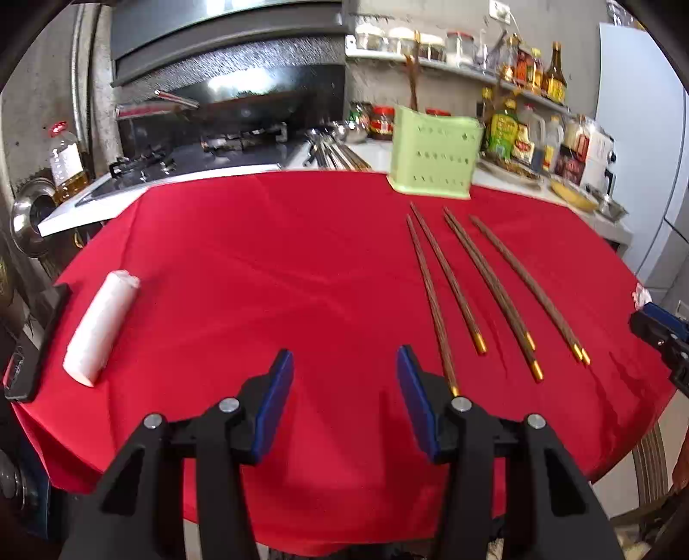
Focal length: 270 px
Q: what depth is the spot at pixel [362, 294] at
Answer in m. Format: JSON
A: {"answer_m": 0.222}
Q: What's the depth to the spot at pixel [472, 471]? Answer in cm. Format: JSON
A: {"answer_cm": 4.9}
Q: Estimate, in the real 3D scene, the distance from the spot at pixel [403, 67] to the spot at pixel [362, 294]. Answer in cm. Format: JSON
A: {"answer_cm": 83.2}
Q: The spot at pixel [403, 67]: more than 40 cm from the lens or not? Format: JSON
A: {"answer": true}
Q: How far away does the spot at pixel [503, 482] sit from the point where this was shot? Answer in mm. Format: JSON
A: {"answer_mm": 105}
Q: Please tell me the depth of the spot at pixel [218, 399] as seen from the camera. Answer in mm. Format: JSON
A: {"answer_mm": 147}
